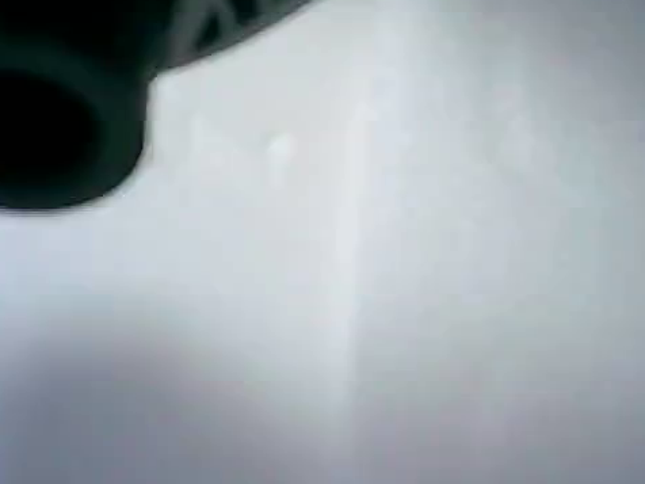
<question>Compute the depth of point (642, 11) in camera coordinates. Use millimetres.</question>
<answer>156</answer>
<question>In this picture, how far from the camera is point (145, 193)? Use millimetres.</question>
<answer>180</answer>
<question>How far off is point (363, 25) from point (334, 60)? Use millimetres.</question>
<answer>12</answer>
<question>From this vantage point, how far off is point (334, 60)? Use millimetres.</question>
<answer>164</answer>
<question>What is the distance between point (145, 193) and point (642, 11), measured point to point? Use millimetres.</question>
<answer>143</answer>
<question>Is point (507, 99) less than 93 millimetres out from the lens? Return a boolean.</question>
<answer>False</answer>
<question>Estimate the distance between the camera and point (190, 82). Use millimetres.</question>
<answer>167</answer>
